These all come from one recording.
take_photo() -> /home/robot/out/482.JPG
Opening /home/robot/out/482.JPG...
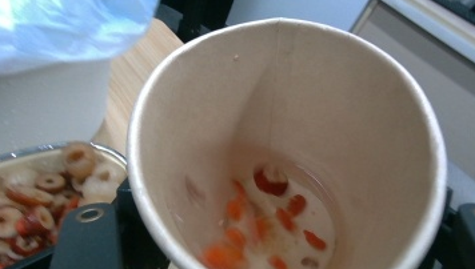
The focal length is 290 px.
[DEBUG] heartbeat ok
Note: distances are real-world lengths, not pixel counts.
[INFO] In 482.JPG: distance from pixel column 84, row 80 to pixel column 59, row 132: 5.6 cm
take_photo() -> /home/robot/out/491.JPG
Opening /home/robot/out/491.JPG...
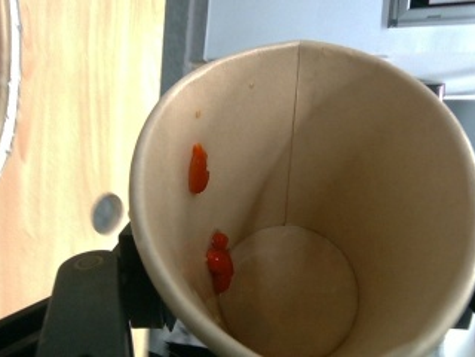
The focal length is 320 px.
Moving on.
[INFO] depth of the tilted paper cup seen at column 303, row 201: 15.7 cm
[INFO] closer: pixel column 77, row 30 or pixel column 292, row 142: pixel column 292, row 142
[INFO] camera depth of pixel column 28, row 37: 29.3 cm
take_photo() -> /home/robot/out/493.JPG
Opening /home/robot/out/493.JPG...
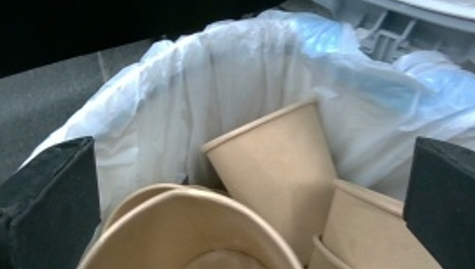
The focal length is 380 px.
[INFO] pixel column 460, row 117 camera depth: 17.6 cm
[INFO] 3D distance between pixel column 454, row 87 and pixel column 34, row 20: 128.3 cm
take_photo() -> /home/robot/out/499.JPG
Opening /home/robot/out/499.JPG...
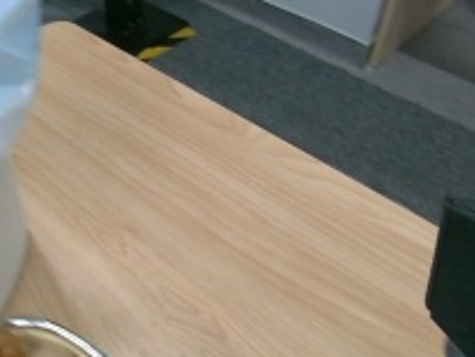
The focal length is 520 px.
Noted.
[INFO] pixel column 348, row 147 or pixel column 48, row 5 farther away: pixel column 48, row 5
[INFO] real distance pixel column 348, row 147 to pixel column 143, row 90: 93.9 cm
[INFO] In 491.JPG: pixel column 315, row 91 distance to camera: 11.3 cm
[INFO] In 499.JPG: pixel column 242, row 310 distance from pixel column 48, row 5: 164.7 cm
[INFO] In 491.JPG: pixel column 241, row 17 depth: 150.8 cm
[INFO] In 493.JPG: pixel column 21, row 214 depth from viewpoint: 6.1 cm
